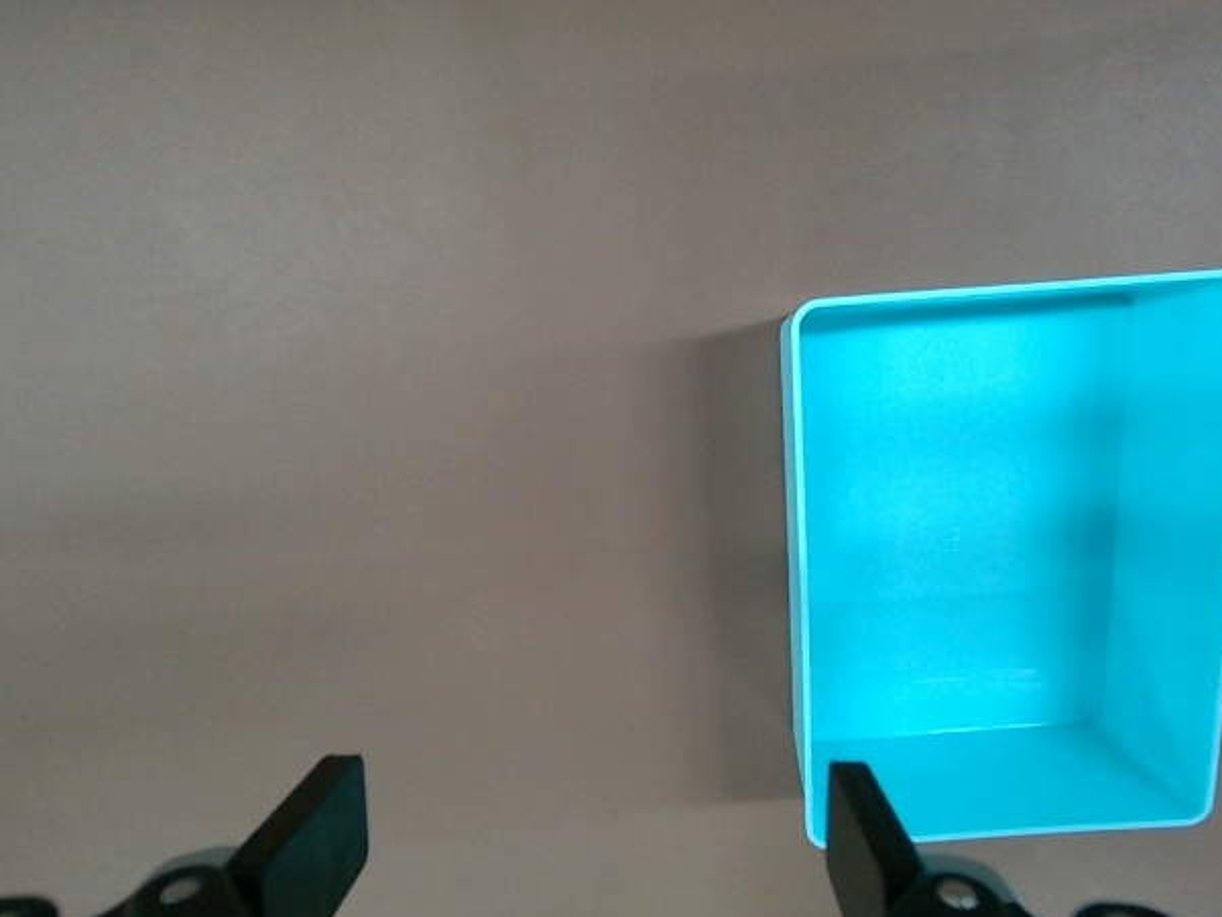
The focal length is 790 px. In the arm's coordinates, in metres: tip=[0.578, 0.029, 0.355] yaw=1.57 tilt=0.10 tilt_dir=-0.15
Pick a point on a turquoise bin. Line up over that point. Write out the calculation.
Turquoise bin: pixel (1019, 458)
Where the gripper would land: (641, 466)
Error right in the image: about 0.249 m
Error up in the image: about 0.002 m
Image right, in the arm's axes = (cos(yaw), sin(yaw)) = (cos(1.57), sin(1.57)) = (0.001, 1.000)
Image up, in the arm's axes = (-sin(yaw), cos(yaw)) = (-1.000, 0.001)
Move = error right * image right + error up * image up = 0.249 * (0.001, 1.000) + 0.002 * (-1.000, 0.001) = (-0.002, 0.249) m
Goal = tip + move = (0.578, 0.029) + (-0.002, 0.249) = (0.576, 0.278) m
Distance to move = sqrt((-0.002)^2 + 0.249^2) = 0.249 m
Lined up before moving (within 0.02 m)? 0.249 >= 0.02, so no
